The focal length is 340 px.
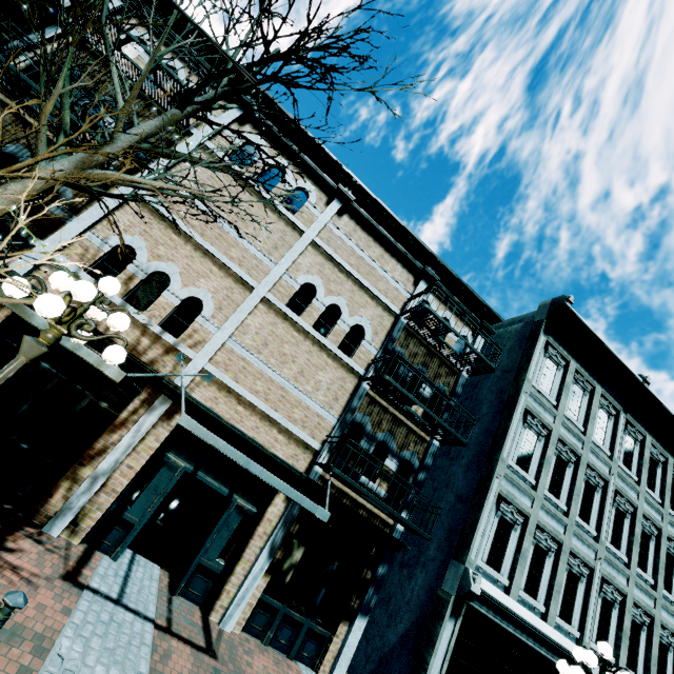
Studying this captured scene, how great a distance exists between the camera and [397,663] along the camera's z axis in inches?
339

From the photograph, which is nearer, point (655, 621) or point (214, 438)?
point (214, 438)

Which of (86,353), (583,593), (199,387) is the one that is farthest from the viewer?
(583,593)

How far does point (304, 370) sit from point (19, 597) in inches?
268

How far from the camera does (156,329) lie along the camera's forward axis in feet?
26.1

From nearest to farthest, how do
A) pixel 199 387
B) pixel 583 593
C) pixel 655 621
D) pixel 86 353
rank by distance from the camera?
pixel 86 353, pixel 199 387, pixel 583 593, pixel 655 621

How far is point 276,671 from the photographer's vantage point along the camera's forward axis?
688 cm

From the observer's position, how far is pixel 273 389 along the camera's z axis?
888 centimetres

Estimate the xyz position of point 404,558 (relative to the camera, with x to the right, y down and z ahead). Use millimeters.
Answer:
(2145, 7000, 10641)

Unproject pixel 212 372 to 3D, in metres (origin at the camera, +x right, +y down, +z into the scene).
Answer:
(-3.06, 0.86, 8.26)

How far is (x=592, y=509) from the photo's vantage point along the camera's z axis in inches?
458

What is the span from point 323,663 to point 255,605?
219 centimetres

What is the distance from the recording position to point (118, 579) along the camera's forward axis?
629 centimetres

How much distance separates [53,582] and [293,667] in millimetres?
5482

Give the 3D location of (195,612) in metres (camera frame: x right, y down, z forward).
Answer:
(-2.96, 5.76, 7.04)

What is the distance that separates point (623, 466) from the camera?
1284 cm

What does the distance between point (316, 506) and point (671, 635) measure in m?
15.3

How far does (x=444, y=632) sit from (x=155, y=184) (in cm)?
1117

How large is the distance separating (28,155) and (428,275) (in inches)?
443

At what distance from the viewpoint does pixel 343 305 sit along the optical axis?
34.0 ft

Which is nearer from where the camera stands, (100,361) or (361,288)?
(100,361)

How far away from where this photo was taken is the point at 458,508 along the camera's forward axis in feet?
33.7

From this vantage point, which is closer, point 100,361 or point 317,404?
point 100,361
